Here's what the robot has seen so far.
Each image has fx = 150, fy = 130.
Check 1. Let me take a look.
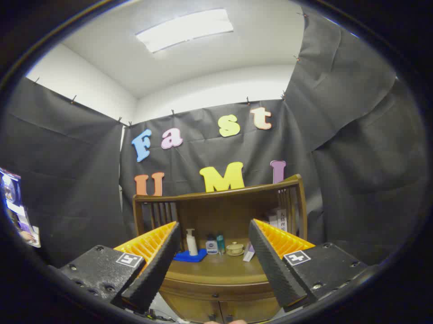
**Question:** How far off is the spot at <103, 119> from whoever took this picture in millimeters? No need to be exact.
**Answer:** 1091

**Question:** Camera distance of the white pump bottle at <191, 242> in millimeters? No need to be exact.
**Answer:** 656

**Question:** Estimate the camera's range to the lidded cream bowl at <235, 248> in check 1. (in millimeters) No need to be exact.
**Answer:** 620

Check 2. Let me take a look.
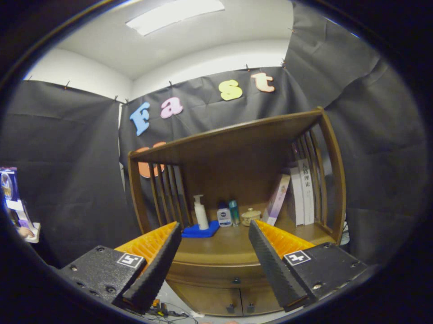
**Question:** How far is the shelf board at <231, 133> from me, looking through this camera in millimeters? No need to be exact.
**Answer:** 350

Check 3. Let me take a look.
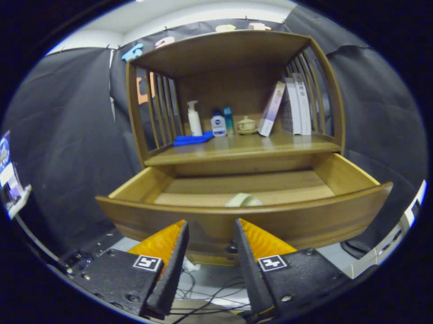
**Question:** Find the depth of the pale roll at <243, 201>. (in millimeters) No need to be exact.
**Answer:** 266

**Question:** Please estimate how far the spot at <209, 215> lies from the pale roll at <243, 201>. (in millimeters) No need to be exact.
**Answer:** 136

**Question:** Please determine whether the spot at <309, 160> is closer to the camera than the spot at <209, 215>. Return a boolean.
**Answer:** false

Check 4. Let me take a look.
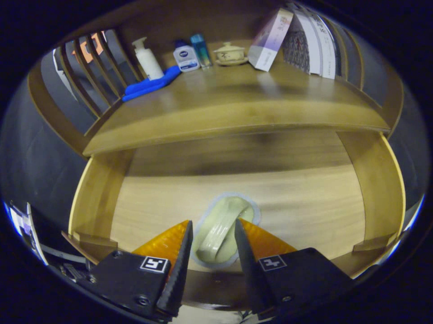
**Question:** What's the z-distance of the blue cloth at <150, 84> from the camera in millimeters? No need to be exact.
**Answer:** 282

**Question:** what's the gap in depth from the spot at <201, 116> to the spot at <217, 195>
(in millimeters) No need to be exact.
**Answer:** 53

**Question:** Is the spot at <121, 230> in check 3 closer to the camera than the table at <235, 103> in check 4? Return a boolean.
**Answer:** false

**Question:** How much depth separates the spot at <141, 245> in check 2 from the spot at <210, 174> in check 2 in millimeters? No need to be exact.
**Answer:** 677

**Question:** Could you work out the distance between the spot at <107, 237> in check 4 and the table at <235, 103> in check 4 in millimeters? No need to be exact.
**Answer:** 360

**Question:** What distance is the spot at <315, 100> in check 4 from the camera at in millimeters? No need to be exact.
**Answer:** 146

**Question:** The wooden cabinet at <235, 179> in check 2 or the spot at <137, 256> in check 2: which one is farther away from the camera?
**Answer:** wooden cabinet at <235, 179> in check 2

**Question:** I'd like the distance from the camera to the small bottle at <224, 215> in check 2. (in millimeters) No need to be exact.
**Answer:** 657

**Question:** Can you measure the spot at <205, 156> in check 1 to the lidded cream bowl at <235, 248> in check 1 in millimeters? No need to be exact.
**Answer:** 807

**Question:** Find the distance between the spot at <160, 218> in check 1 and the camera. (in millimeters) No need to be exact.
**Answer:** 649

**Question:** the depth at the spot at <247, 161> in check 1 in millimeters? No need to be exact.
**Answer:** 1107

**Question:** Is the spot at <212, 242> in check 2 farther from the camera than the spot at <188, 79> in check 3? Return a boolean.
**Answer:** false

